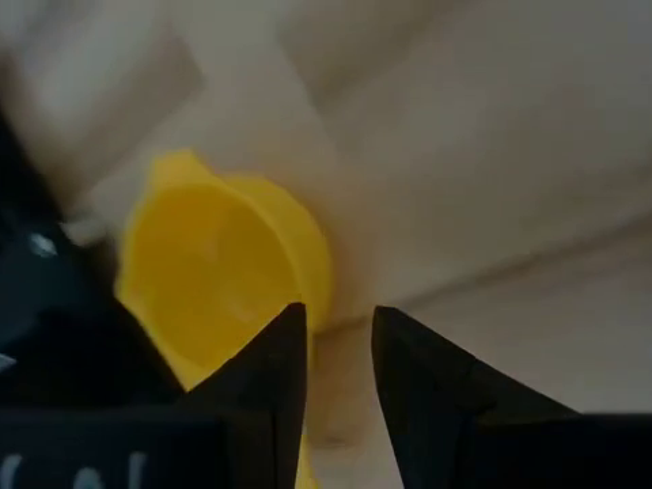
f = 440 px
Laterally, the yellow cup at (218,258) lies away from the gripper tips by 4.0 centimeters left.
The fingertips would draw level with the yellow cup at (218,258) after a forward move of 4.6 centimeters.
